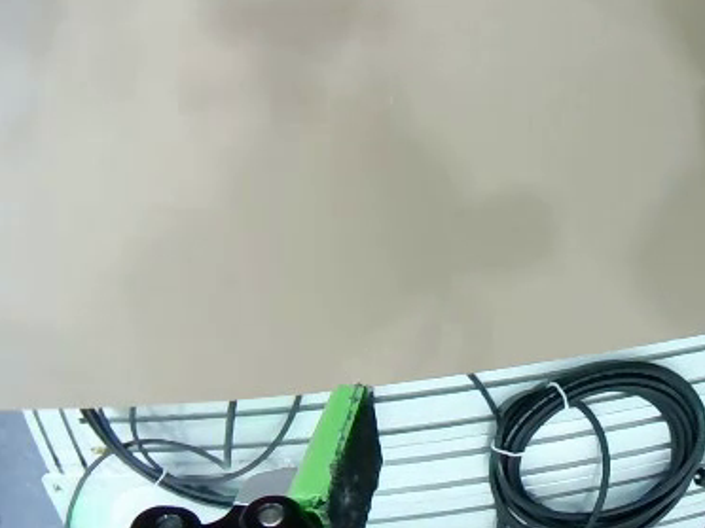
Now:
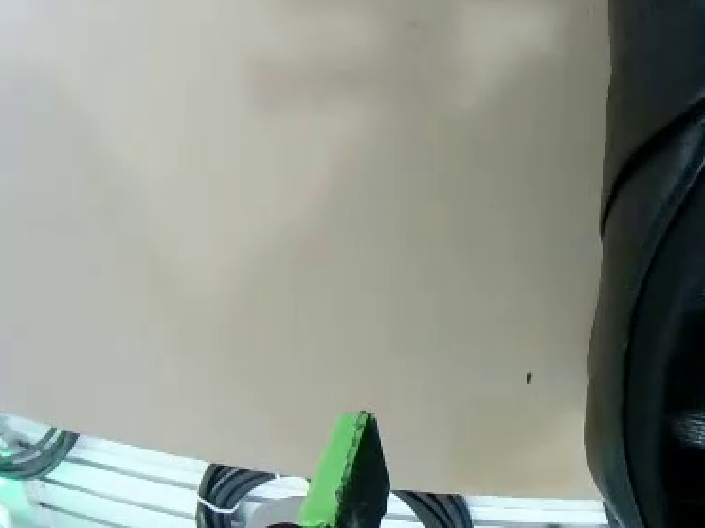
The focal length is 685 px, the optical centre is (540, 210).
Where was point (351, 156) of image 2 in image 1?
out of view
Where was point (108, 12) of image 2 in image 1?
[539, 52]
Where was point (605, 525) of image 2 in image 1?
out of view
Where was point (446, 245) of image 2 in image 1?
out of view
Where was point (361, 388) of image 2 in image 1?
out of view
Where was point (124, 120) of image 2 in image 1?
[558, 121]
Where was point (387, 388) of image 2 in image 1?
out of view
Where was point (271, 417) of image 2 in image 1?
[662, 299]
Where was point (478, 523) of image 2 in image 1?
[704, 410]
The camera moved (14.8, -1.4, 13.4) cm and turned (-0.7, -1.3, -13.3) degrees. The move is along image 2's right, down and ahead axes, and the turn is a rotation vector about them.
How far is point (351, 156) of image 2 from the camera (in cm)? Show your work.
Same point in image 1: out of view, so can't triangulate
Estimated depth ≈ 18.6 cm
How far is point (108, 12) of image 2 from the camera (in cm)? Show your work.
Same point in image 1: (539, 52)
Lens distortion: too large to triangulate
Estimated depth ≈ 16.6 cm
